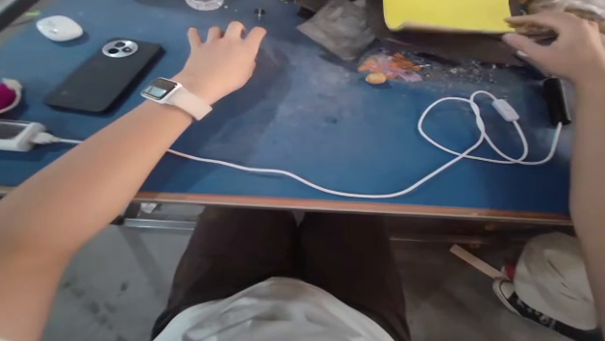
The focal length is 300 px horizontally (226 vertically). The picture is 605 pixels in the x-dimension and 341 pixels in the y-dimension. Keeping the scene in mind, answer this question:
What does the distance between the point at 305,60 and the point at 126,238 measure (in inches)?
40.77

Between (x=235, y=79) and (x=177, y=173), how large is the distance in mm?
152

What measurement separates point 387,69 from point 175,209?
1.029 m

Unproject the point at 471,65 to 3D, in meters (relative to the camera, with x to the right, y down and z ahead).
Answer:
(0.272, -0.218, 0.435)

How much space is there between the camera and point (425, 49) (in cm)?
43.4

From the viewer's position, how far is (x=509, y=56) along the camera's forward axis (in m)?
0.421

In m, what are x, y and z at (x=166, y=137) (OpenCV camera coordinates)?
(-0.141, -0.046, 0.310)

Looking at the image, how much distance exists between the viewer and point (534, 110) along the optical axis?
0.410 m

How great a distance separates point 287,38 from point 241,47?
0.416 ft

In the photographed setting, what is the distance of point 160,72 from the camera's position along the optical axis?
391mm

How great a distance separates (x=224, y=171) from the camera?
13.32 inches

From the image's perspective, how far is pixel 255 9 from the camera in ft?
1.467

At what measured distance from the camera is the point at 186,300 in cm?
53.8

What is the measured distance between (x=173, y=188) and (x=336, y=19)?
0.391 metres

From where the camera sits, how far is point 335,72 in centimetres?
40.4

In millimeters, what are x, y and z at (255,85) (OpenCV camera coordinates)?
(-65, -152, 383)

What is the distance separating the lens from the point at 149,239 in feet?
3.683
